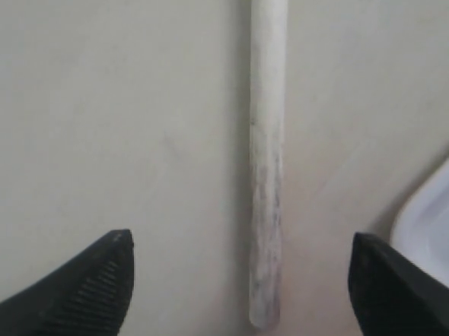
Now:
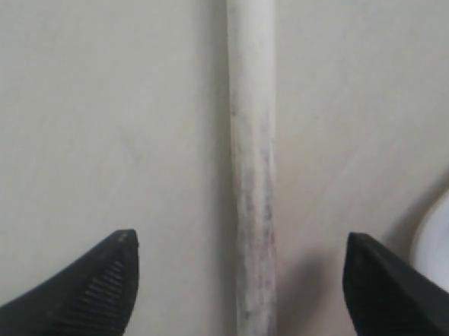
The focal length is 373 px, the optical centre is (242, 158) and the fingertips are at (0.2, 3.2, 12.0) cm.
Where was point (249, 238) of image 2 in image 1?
[261, 221]
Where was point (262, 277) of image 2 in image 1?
[271, 254]
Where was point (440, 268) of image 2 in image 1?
[413, 252]
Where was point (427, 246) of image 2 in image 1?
[402, 232]
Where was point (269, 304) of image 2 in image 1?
[276, 276]
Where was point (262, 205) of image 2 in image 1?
[272, 195]
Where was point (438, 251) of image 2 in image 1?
[412, 237]
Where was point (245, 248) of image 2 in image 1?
[258, 229]
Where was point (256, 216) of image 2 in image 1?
[267, 203]
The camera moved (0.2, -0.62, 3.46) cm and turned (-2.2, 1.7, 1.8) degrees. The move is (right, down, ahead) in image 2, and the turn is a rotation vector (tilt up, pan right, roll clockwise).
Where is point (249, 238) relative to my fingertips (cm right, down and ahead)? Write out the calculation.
Match in image 1: (261, 221)
Lens distortion: small
With the camera's turn undone = (261, 221) rotated by (2.2, -1.7, -1.8) degrees = (252, 206)
Disparity in y = 206 - 238 = -32 px
Pixels from centre = 206 - 158 = 48 px
Depth = (focal length * move down - pixels from centre * move ahead) / disparity = (373 * (-0.62) - 48 * 3.46) / (-32) = (-231.26 - 166.08) / (-32) = -397.34 / (-32) = 12.4 cm
Right of the camera = (x - centre x) * depth / focal length = (249 - 242) * 12.4 / 373 = 0.2 cm
Down from the camera = (y - centre y) * depth / focal length = (238 - 158) * 12.4 / 373 = 2.7 cm
From the fingertips = (right, down, depth) - fingertips = (0.2, 2.7, 12.4) - (0.2, 3.2, 12.0) = (0.0, -0.5, 0.4) cm
Is that point where the fingertips would close? maybe
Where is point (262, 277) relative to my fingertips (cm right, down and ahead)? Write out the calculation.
Match in image 1: (271, 254)
Lens distortion: small
With the camera's turn undone = (271, 254) rotated by (2.2, -1.7, -1.8) degrees = (262, 238)
Disparity in y = 238 - 277 = -39 px
Pixels from centre = 238 - 158 = 80 px
Depth = (focal length * move down - pixels from centre * move ahead) / disparity = (373 * (-0.62) - 80 * 3.46) / (-39) = (-231.26 - 276.8) / (-39) = -508.06 / (-39) = 13.0 cm
Right of the camera = (x - centre x) * depth / focal length = (262 - 242) * 13.0 / 373 = 0.7 cm
Down from the camera = (y - centre y) * depth / focal length = (277 - 158) * 13.0 / 373 = 4.1 cm
From the fingertips = (right, down, depth) - fingertips = (0.7, 4.1, 13.0) - (0.2, 3.2, 12.0) = (0.5, 0.9, 1.0) cm
Is that point where the fingertips would close? maybe
